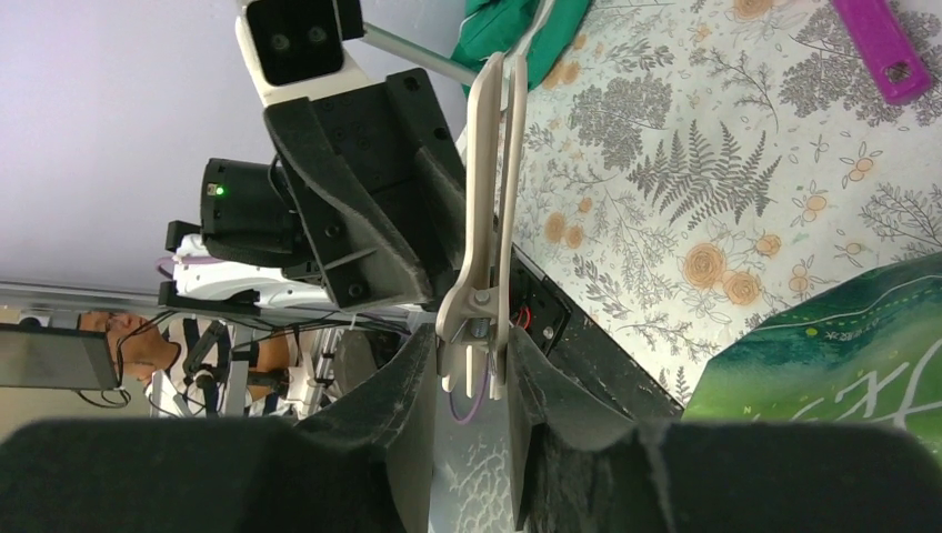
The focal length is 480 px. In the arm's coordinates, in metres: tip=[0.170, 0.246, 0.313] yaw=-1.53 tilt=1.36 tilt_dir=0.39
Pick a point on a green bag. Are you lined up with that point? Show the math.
Green bag: pixel (835, 361)
Where the gripper would land if it went straight down: (773, 358)
Error right in the image ≈ 0.025 m
Error up in the image ≈ -0.004 m
Image right, in the arm's axes = (cos(yaw), sin(yaw)) = (cos(-1.53), sin(-1.53)) = (0.041, -0.999)
Image up, in the arm's axes = (-sin(yaw), cos(yaw)) = (0.999, 0.041)
Move = error right * image right + error up * image up = 0.025 * (0.041, -0.999) + (-0.004) * (0.999, 0.041) = (-0.003, -0.025) m
Goal = tip + move = (0.170, 0.246) + (-0.003, -0.025) = (0.167, 0.221) m
Distance to move = sqrt((-0.003)^2 + (-0.025)^2) = 0.025 m
Lined up (within 0.02 m)? 0.025 >= 0.02, so no
